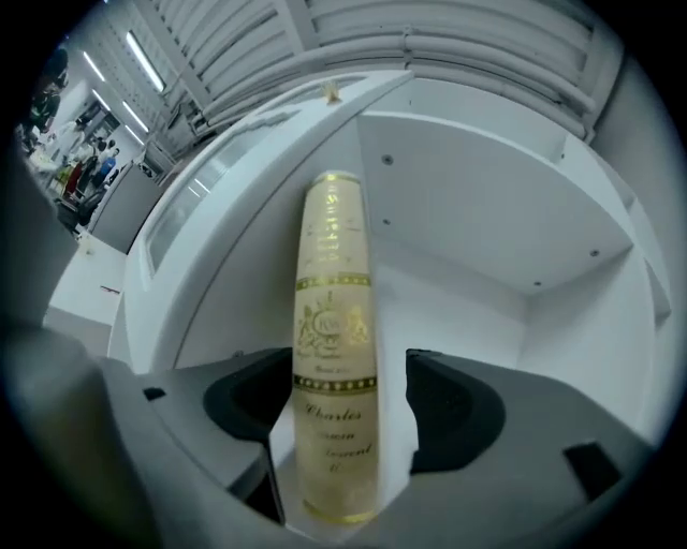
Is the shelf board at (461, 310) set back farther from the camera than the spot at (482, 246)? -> yes
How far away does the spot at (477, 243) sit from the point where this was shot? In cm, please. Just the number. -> 22.1
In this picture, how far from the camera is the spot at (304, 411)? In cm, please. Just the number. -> 6.6
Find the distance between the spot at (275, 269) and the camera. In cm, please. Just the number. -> 12.9
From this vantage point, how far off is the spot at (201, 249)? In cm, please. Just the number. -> 7.6
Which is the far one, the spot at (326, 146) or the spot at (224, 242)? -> spot at (326, 146)
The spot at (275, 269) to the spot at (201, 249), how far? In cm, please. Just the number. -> 6.0
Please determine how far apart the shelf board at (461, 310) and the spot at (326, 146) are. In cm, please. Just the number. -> 32.7
